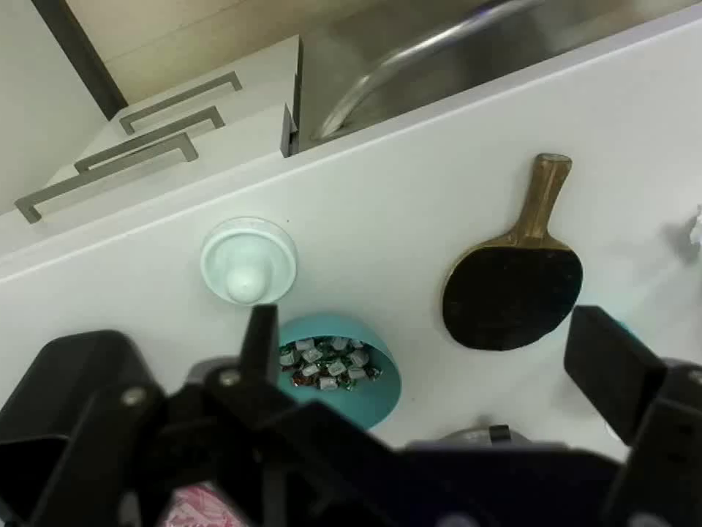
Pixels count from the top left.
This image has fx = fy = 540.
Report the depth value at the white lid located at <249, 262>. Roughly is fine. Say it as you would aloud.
five hundred twenty-nine millimetres
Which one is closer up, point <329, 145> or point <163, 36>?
point <329, 145>
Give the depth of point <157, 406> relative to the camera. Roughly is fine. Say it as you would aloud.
one hundred four millimetres
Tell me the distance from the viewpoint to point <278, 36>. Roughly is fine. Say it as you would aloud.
one thousand three hundred four millimetres
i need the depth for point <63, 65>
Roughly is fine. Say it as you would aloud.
one thousand one hundred sixty millimetres
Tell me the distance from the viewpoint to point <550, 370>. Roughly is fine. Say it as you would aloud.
seven hundred twenty-seven millimetres
